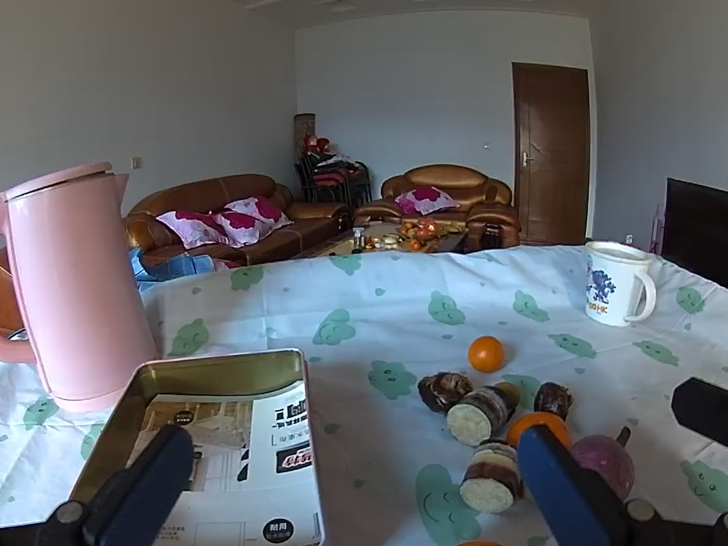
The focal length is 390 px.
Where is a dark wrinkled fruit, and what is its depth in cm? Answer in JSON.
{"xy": [441, 391], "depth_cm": 30.5}
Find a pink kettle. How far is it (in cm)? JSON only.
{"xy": [61, 223], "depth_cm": 26.6}
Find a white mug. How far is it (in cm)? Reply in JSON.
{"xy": [619, 278], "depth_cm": 41.3}
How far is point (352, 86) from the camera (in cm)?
411.4
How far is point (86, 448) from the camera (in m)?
0.27
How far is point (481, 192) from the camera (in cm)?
364.2
